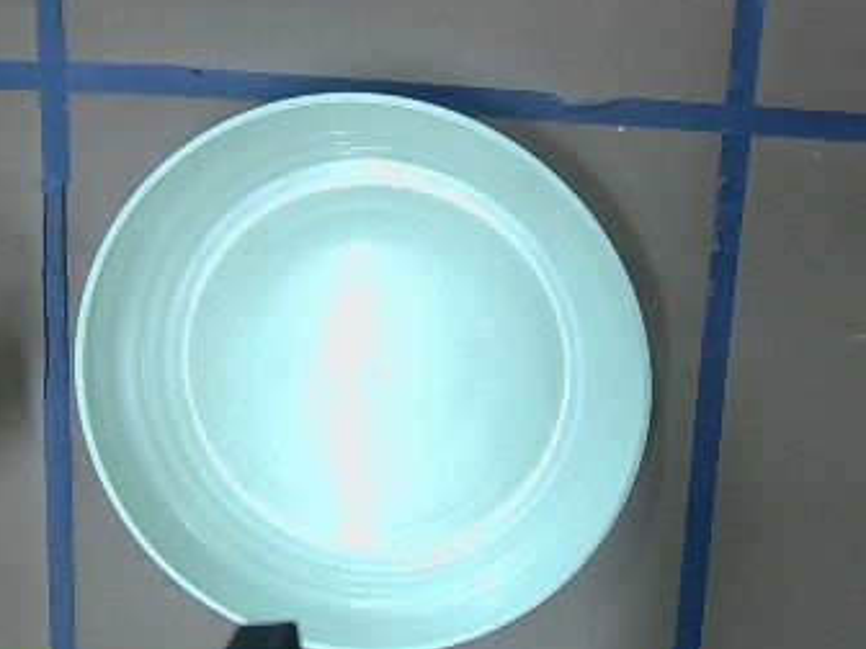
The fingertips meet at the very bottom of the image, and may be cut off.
Please say if the plate at (364, 382) is on the left or right of the tool.

left

What's the approach distance from the fingertips to the plate at (364, 382)? Use centimetres. A rough figure will do. Say it as you would aloud.

twenty-seven centimetres

